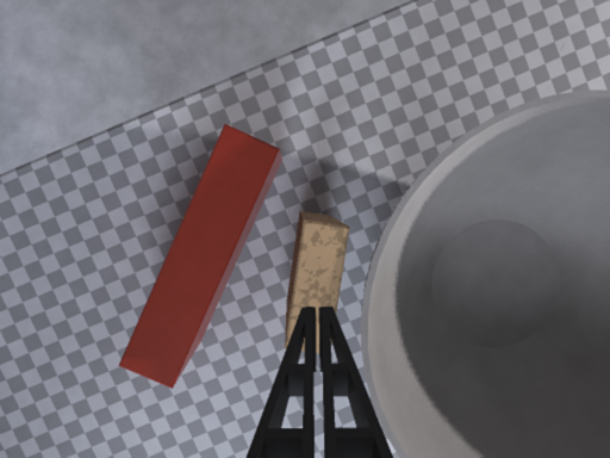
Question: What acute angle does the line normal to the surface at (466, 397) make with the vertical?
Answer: Approx. 55 degrees.

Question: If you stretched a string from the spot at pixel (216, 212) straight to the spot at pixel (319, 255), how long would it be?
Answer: Approx. 5 cm.

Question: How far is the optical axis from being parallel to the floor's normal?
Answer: Approx. 4 degrees.

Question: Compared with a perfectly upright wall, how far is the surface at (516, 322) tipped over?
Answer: Approx. 90 degrees.

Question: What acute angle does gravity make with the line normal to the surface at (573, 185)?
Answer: Approx. 56 degrees.

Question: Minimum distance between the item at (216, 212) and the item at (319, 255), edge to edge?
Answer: Approx. 2 cm.

